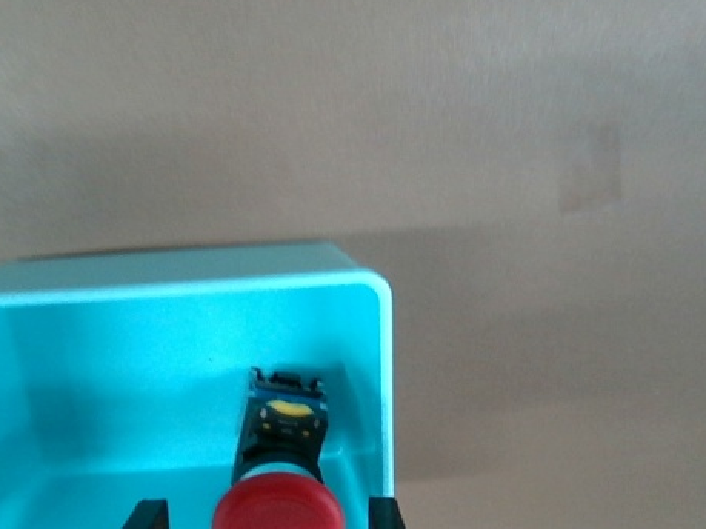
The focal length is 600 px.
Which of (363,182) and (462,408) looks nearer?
(363,182)

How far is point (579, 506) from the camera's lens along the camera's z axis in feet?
0.871

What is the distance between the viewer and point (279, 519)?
16.0 cm

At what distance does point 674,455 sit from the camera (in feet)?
0.868

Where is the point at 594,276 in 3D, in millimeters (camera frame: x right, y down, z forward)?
(93, 5, 238)

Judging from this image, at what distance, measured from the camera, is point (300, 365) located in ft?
0.754

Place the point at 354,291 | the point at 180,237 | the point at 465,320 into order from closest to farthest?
the point at 354,291, the point at 180,237, the point at 465,320

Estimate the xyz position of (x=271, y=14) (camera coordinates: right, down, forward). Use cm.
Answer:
(-2.7, -8.2, 20.0)

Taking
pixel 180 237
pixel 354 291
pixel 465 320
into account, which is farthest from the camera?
pixel 465 320

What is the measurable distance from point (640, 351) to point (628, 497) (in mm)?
71

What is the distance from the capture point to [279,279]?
151 millimetres

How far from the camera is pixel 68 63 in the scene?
0.639 ft

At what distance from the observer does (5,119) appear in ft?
0.644

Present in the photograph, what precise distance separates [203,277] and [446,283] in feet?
0.349

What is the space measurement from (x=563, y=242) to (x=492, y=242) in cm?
2.7

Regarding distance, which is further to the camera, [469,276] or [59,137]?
[469,276]

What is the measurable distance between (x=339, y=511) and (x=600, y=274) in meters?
0.139

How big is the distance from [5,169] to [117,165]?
39 mm

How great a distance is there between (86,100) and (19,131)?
2.6 cm

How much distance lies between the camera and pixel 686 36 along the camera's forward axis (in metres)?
0.219

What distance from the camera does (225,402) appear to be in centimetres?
23.1

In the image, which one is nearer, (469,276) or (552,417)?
(469,276)

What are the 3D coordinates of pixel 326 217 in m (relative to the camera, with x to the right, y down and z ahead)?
(-0.010, -0.017, 0.219)
